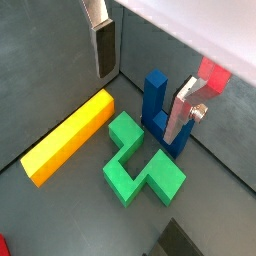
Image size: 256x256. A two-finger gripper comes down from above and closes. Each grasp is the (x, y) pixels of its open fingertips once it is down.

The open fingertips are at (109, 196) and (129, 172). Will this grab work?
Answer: Yes

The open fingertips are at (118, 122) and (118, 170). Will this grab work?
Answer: No

